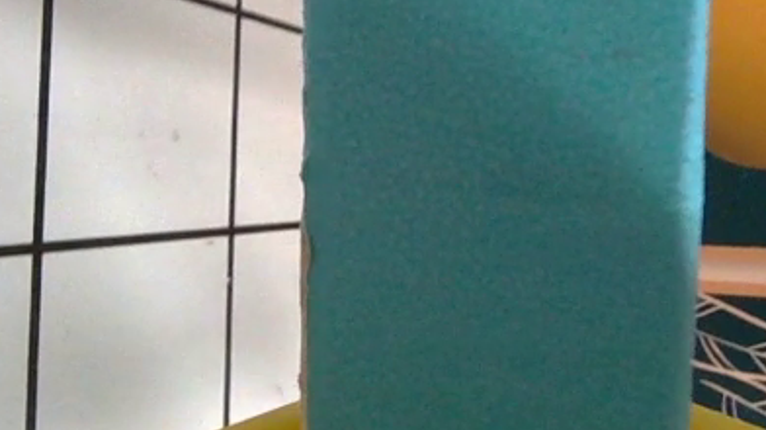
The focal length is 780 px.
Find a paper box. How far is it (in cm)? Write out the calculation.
Location: (497, 159)
Edge pixels: (306, 135), (703, 138)
Size in pixels = √((703 - 306)² + (138 - 135)²) = 397 px
True size ≈ 3.0 cm
Depth = focal length × true size / size in pixels = 780 × 3.0 / 397 = 5.9 cm
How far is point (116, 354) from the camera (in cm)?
29.0
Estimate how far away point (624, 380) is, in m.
0.058
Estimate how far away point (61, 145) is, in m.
0.268
